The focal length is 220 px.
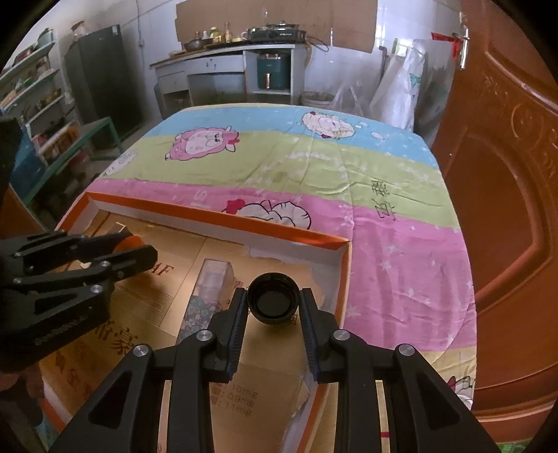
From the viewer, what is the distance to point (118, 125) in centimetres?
171.8

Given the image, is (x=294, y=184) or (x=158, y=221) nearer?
(x=158, y=221)

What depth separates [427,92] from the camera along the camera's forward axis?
82.4 cm

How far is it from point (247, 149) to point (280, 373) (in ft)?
0.829

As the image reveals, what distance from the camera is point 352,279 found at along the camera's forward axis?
0.502ft

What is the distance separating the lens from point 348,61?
1178mm

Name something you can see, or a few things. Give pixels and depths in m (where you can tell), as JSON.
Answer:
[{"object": "black bottle cap", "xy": [273, 301], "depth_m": 0.122}, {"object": "brown door", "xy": [506, 209]}]

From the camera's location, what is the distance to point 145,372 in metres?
0.049

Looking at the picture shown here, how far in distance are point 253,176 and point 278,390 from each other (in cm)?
20.1

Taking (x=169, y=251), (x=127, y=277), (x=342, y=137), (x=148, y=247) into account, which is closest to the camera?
(x=127, y=277)

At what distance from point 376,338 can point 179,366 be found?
12.6cm

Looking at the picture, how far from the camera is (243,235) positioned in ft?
0.521

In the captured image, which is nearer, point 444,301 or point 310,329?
point 310,329

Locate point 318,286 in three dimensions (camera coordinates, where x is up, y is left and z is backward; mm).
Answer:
(-33, -30, -144)

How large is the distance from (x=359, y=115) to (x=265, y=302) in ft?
3.620

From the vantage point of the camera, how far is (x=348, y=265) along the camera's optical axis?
122 mm

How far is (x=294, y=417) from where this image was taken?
94 mm

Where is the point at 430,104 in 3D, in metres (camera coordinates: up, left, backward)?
(0.804, -0.923, -0.843)
